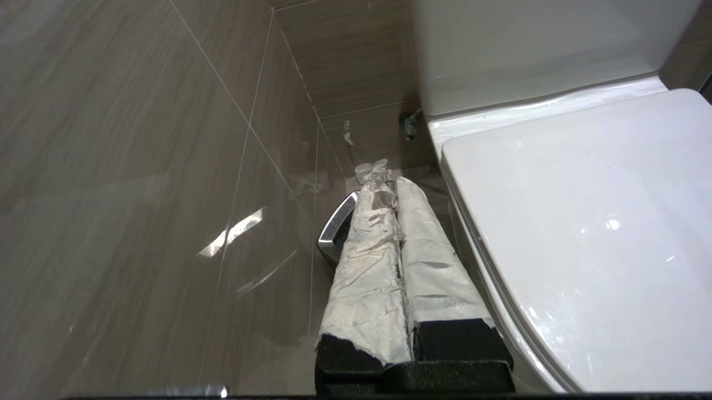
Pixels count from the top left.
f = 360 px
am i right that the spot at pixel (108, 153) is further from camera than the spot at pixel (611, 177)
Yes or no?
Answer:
no
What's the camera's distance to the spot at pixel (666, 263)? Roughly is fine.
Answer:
426 mm
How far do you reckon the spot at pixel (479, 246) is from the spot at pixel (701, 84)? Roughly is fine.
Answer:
846 mm
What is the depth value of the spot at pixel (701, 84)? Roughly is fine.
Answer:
879 mm
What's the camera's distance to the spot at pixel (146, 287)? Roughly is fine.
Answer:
306 mm
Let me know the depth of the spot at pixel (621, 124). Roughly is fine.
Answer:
540 mm
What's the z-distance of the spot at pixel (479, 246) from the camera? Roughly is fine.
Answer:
522 mm
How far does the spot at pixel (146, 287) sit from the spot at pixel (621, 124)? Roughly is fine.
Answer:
655 mm
